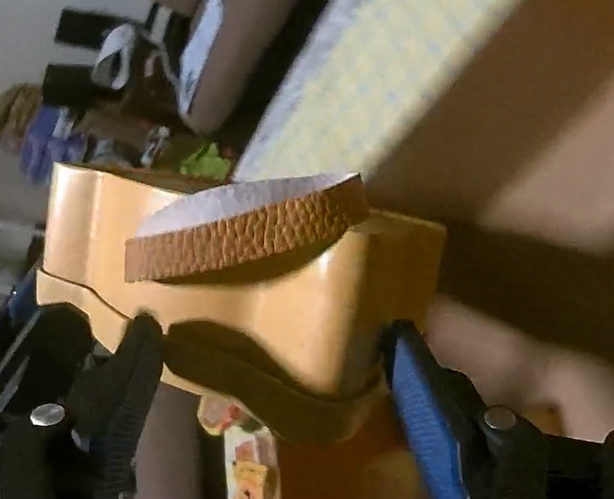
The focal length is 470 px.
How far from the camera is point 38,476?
0.196 feet

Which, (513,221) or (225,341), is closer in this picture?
(225,341)

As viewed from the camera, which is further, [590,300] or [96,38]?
[96,38]

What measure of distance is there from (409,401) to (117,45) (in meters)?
1.428

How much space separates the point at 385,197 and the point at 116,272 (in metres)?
0.157

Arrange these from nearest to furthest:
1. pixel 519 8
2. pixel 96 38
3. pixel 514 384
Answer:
pixel 519 8 < pixel 514 384 < pixel 96 38

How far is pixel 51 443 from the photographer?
70 mm

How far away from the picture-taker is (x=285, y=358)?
0.388ft

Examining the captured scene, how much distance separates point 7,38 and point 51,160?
602mm

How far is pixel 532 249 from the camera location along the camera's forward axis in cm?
24.5

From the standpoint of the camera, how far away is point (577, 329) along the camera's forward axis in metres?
0.211

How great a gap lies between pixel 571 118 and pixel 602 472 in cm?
20.9

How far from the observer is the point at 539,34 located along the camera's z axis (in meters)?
0.174

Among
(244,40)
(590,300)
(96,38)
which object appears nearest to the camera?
(590,300)

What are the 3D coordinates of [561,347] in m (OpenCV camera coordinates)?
(0.135, 0.054, 0.218)

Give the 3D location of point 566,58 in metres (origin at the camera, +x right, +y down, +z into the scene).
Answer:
(0.127, -0.088, 0.185)

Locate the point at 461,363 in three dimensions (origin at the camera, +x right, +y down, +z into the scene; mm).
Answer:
(98, 74, 280)

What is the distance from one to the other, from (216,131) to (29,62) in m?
1.185

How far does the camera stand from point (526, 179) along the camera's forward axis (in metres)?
0.254

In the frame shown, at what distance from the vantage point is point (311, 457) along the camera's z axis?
27.3 centimetres

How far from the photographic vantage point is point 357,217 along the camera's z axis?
0.377 ft

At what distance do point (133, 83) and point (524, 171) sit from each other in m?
1.236

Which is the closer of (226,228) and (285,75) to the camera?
(226,228)
